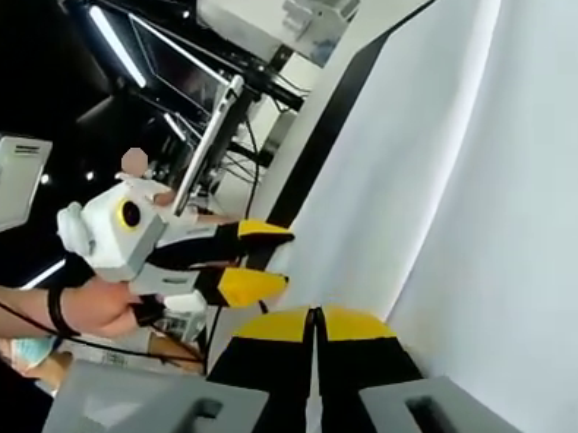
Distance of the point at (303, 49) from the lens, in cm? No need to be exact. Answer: 377
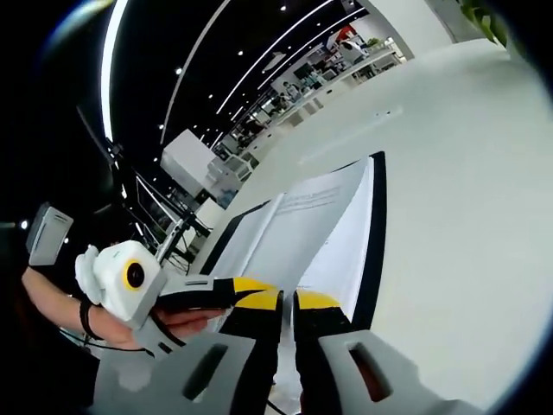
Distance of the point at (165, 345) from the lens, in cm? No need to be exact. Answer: 10
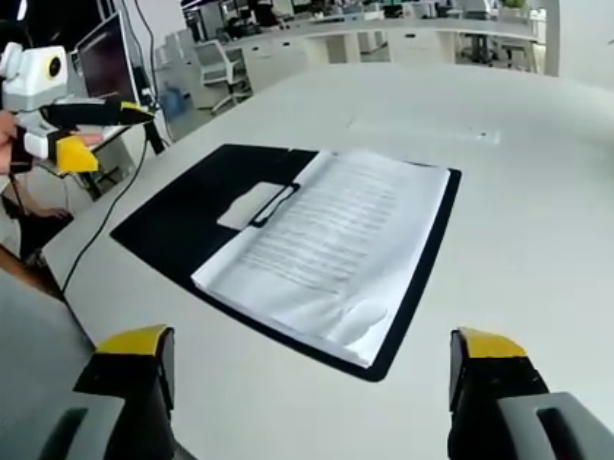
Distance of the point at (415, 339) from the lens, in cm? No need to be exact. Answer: 24
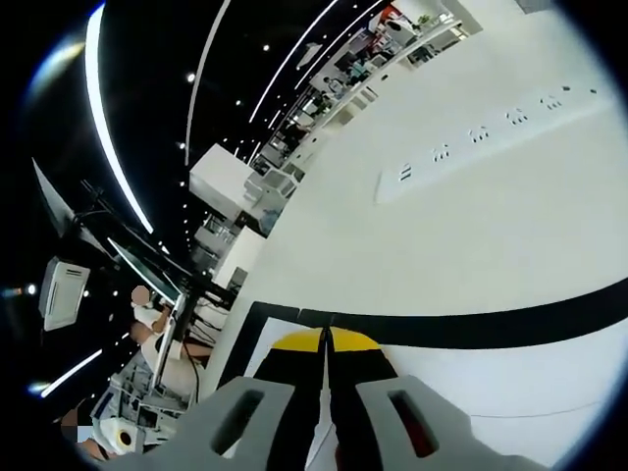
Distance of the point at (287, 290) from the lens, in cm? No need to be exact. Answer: 24
